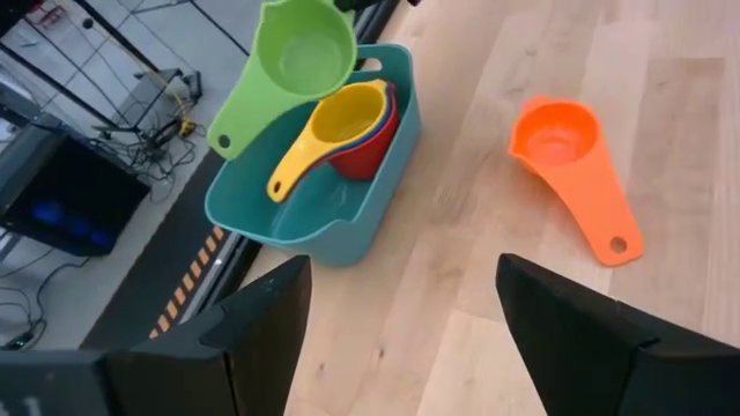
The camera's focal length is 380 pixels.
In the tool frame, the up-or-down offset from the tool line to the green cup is 6.3 centimeters up.
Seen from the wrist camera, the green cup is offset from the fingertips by 6.8 centimeters to the left.
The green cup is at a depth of 28.6 centimeters.
